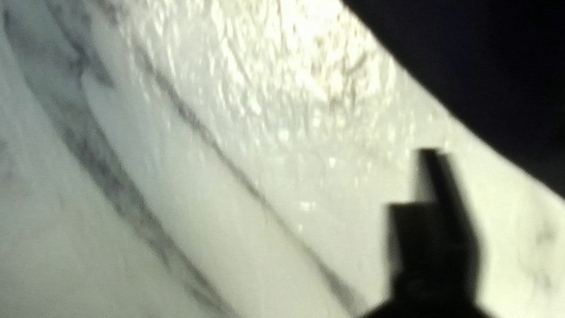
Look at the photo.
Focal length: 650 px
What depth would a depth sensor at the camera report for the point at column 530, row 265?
roughly 19.7 cm

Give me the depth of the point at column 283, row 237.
roughly 21.8 cm

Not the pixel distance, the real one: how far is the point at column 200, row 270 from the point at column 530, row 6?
roughly 14.7 cm

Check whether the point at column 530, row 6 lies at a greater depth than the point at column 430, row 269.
yes

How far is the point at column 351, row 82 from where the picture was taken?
roughly 17.6 cm

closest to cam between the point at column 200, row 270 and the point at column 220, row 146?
the point at column 220, row 146

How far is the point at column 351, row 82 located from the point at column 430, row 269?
roughly 7.3 cm

